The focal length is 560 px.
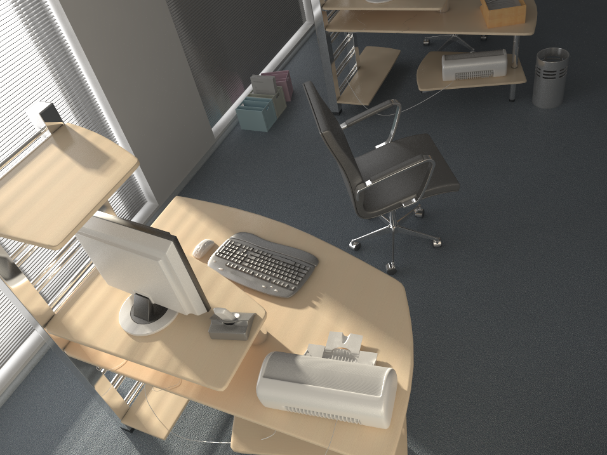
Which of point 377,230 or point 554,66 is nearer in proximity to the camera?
point 377,230

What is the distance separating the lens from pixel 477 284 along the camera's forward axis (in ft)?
10.0

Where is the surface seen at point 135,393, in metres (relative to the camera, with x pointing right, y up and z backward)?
(-0.84, -0.83, -2.82)

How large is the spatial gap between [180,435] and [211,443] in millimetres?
173

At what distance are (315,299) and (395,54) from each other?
313cm

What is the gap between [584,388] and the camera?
8.31ft

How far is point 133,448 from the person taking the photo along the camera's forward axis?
2743 millimetres

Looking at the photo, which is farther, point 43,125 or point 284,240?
point 284,240

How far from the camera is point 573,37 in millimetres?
4680

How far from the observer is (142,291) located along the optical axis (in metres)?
2.08

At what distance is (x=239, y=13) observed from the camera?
182 inches

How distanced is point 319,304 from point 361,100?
8.20 feet

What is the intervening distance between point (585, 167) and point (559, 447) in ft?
6.18

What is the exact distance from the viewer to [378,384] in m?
1.76

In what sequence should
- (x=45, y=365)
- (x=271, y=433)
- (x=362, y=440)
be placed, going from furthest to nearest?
1. (x=45, y=365)
2. (x=271, y=433)
3. (x=362, y=440)

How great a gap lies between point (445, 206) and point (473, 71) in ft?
3.55

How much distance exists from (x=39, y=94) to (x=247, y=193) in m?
1.48

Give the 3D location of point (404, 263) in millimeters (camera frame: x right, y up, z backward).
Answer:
(586, -206, -3259)

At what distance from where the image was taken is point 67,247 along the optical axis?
2275mm

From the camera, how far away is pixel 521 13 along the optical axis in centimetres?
348

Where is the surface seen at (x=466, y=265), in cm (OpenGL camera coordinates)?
(91, -21, -316)

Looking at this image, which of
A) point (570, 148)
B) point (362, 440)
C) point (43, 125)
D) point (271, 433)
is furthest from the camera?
point (570, 148)

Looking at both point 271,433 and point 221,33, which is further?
point 221,33
